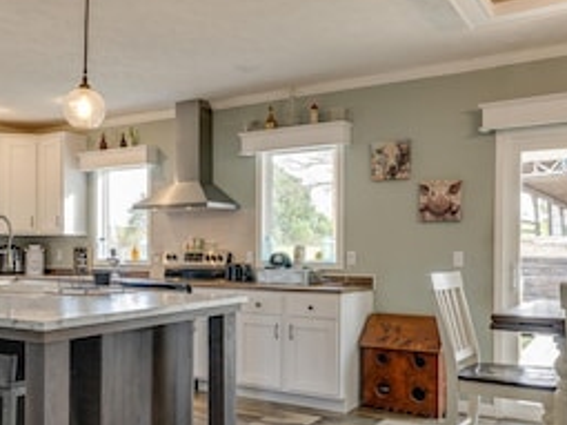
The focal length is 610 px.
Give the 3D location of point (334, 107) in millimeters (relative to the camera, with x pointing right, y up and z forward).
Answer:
(400, 813, 4976)

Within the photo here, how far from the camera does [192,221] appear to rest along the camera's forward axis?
566 cm

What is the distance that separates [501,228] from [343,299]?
1183 millimetres

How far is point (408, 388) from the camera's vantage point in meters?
4.23

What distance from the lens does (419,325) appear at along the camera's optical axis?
4.43m

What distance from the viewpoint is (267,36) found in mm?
3911

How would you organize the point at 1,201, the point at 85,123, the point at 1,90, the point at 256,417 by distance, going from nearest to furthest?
1. the point at 85,123
2. the point at 256,417
3. the point at 1,90
4. the point at 1,201

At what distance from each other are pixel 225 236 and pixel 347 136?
4.74 ft

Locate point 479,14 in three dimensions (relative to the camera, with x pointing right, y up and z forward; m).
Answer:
(1.06, 1.07, 3.49)

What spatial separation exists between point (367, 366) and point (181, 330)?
1713mm

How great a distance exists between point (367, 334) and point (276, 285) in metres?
0.77

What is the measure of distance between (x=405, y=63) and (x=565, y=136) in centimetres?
119

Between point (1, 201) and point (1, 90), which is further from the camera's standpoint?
point (1, 201)

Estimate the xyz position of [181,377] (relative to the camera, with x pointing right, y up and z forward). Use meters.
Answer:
(-0.57, -0.91, 3.28)

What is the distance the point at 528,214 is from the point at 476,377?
188 cm

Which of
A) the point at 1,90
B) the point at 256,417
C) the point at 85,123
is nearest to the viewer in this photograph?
the point at 85,123

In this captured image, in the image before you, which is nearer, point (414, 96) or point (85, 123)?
point (85, 123)

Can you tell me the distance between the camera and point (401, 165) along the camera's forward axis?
15.2 ft

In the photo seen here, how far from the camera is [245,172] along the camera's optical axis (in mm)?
5377

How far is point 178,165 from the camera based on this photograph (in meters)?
5.48

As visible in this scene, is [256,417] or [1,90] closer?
[256,417]

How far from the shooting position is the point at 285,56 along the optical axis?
4.32 metres

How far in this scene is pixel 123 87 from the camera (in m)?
5.07
